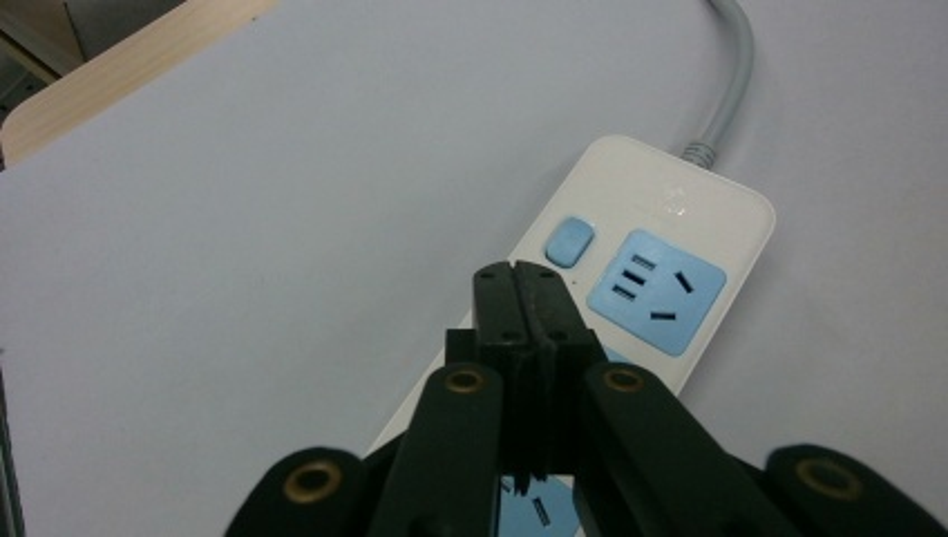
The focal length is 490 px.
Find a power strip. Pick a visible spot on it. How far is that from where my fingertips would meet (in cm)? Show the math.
Where the fingertips would meet: at (515, 301), depth ≈ 11.4 cm
Power strip: at (649, 231), depth ≈ 17.0 cm
Forward = object depth - fingertip depth = 17.0 - 11.4 = 5.6 cm
Right of the fingertips ≈ 5.2 cm
Down from the fingertips ≈ -2.1 cm
Straight-line distance = √(forward² + right² + down²) = √(5.6² + 5.2² + (-2.1)²) = 7.9 cm
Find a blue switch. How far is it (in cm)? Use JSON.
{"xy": [573, 233], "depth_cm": 17.3}
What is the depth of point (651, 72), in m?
0.233
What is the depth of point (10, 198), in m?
0.287
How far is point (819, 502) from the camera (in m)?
0.052
